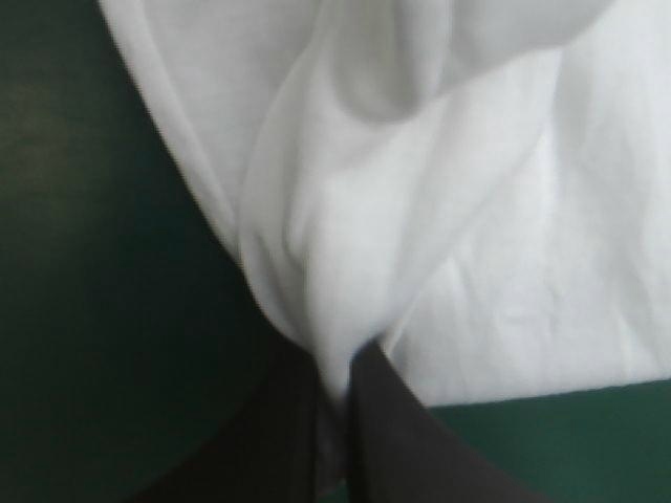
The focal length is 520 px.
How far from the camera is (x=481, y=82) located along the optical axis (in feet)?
0.31

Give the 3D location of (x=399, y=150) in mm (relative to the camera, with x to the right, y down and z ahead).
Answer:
(13, -14, 96)

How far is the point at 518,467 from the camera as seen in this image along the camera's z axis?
0.13 meters

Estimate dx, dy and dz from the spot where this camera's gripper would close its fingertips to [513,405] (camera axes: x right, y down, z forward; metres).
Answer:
(0.041, 0.010, 0.001)

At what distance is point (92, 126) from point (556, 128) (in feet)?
0.28

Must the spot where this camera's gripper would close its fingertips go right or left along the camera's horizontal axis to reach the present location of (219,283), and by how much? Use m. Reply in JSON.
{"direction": "left", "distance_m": 0.025}

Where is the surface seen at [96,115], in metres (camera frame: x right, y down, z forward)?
(-0.042, -0.020, 0.093)

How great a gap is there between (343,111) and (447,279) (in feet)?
0.13

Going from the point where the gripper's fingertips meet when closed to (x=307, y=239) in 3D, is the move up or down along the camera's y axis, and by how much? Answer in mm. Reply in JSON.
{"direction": "up", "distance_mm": 29}

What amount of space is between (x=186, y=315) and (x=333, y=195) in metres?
0.04

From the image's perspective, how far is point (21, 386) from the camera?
0.11 metres

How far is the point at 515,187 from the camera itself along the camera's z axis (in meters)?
0.10

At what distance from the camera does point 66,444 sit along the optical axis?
0.386 ft

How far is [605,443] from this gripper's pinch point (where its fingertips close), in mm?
71

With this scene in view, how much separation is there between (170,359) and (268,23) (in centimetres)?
7.2

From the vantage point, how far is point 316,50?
91 millimetres

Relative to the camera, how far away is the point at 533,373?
115 mm

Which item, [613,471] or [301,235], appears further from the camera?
[613,471]

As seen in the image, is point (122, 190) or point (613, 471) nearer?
point (122, 190)

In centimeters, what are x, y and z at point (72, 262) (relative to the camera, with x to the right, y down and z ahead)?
(-5.1, 0.7, 10.3)

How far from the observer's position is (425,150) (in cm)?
9.7

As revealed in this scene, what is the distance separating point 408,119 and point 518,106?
0.02m

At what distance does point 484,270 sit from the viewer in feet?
0.35
